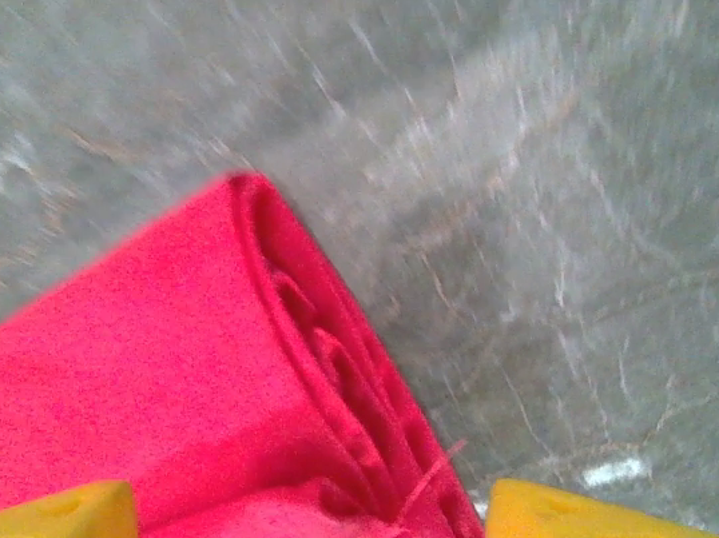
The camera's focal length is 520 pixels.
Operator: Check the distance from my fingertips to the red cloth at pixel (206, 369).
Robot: 5.9 centimeters.
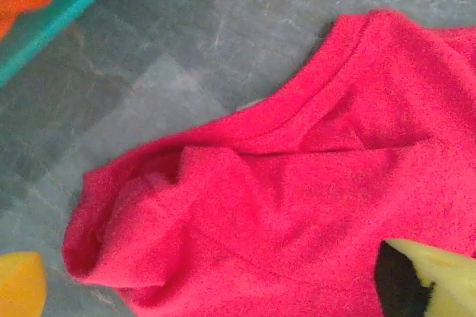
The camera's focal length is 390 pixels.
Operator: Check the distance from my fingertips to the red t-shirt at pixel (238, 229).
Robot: 12.3 centimeters.
